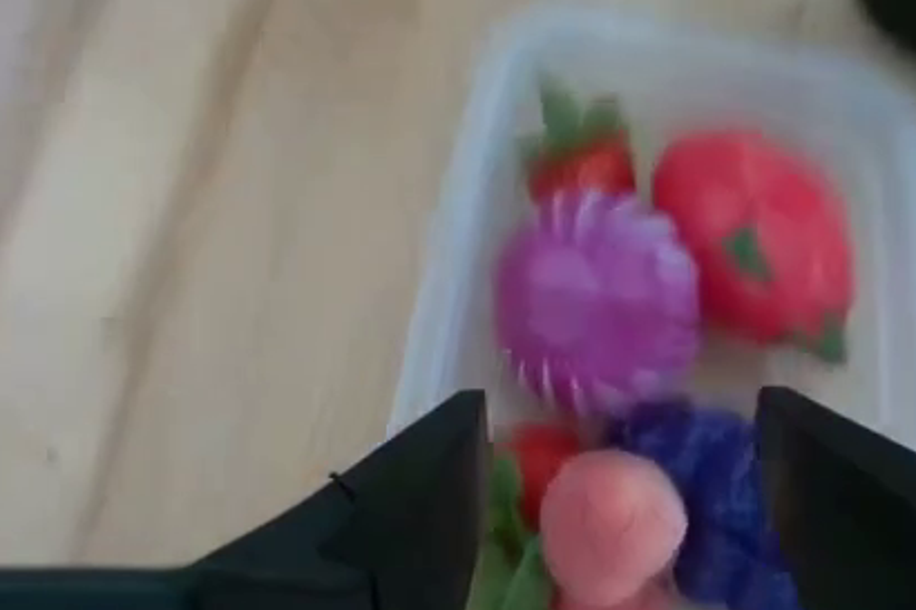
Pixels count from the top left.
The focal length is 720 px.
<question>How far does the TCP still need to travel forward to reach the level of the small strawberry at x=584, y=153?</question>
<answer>About 10.0cm.</answer>
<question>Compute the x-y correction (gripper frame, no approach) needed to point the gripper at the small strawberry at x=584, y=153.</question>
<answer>Left by 0.1cm, up by 2.3cm.</answer>
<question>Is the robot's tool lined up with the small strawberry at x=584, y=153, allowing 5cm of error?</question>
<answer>yes</answer>
